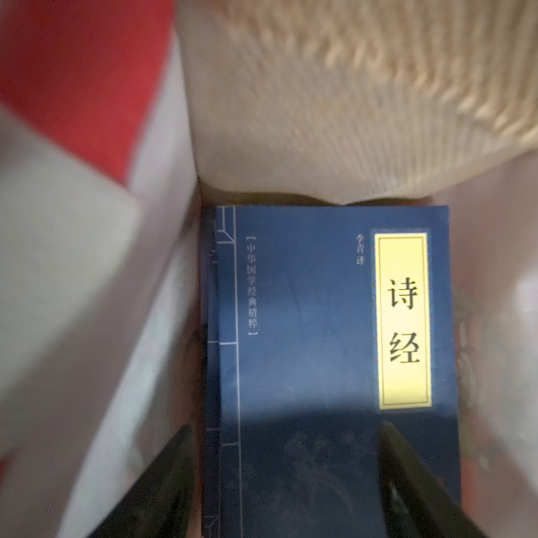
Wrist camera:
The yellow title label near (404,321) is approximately 2.7cm in width.
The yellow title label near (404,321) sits 15.1cm from the camera.
